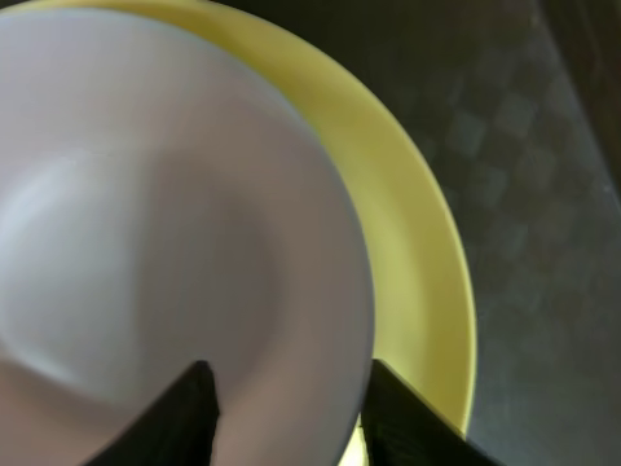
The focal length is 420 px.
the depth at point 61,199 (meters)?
approximately 0.117 m
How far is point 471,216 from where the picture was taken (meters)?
approximately 0.135 m
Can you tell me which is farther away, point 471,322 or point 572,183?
point 572,183
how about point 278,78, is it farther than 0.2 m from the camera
no
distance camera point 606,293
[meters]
approximately 0.137 m
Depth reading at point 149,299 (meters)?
approximately 0.121 m
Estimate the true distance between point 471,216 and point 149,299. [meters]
approximately 0.102 m
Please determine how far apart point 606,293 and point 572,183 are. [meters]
approximately 0.036 m
